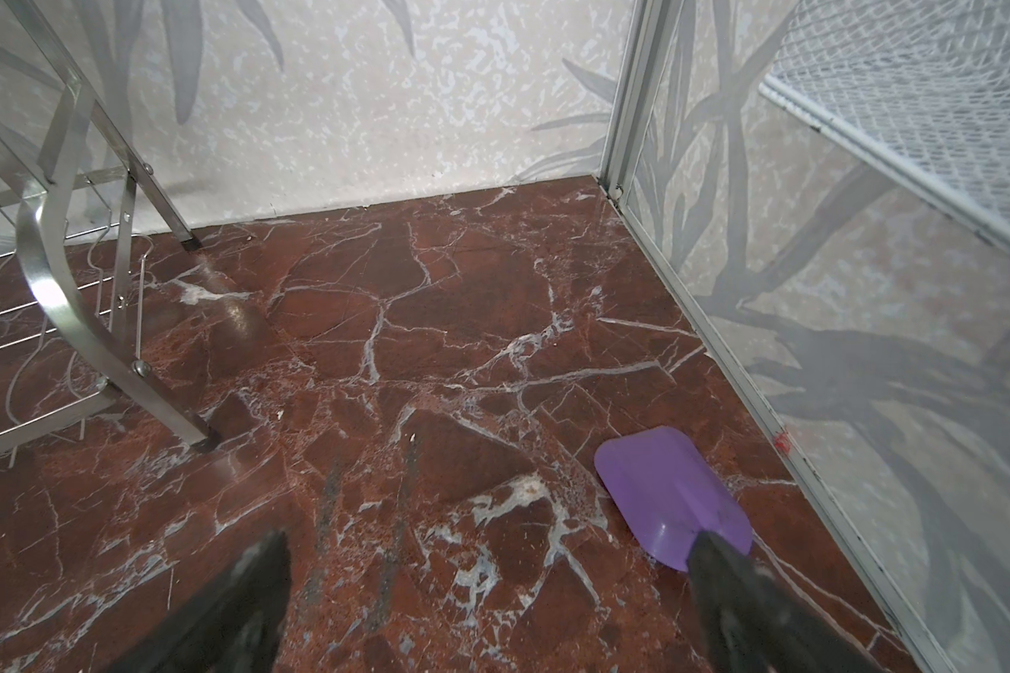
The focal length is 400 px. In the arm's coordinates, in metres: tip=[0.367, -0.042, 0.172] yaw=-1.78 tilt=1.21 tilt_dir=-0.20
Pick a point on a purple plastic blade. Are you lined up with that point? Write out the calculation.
Purple plastic blade: at (670, 497)
Spot straight below the gripper: (488, 640)
Gap right in the picture ≈ 0.110 m
Gap up in the picture ≈ 0.062 m
Picture right, in the arm's axes = (cos(yaw), sin(yaw)) = (cos(-1.78), sin(-1.78)) = (-0.208, -0.978)
Picture up, in the arm's axes = (-sin(yaw), cos(yaw)) = (0.978, -0.208)
Move = gap right × picture right + gap up × picture up = 0.110 × (-0.208, -0.978) + 0.062 × (0.978, -0.208) = (0.038, -0.120) m
Target = tip + move = (0.367, -0.042) + (0.038, -0.120) = (0.405, -0.162) m
Length of the move = √(0.038² + (-0.120)²) = 0.126 m
Lined up (within 0.02 m)? 0.126 ≥ 0.02, so no
